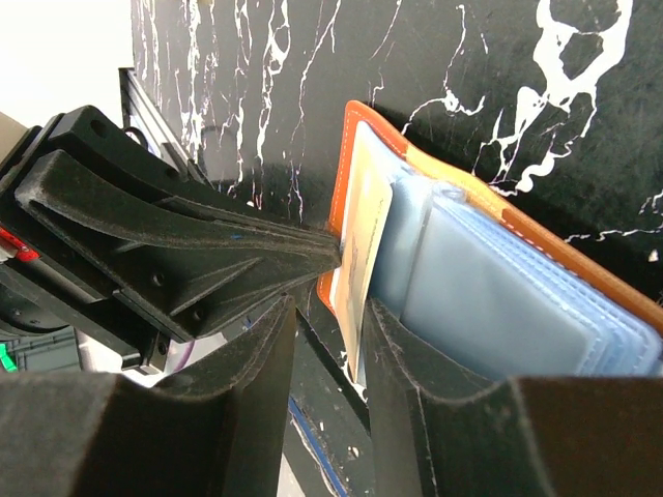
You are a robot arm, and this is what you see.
Prompt: State whether the gold card appears left or right of the gripper.
[1] right [2] left
Response: [1]

Prompt: How far ahead of the fingertips is the gold card, measured along the gripper's pointing direction?
[1] 1.0 in [2] 1.7 in
Response: [1]

